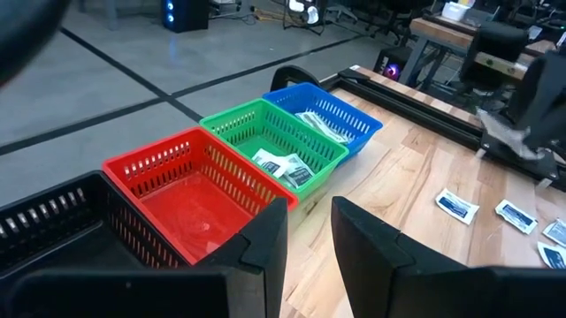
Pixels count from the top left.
1. Would the hand remain short of the green bin at (283, 166) following a 40 centimeters forward move along its axis?
[1] Yes [2] No
2
2. Is the green bin at (283, 166) positioned to the left or right of the gripper in this frame?
[1] right [2] left
2
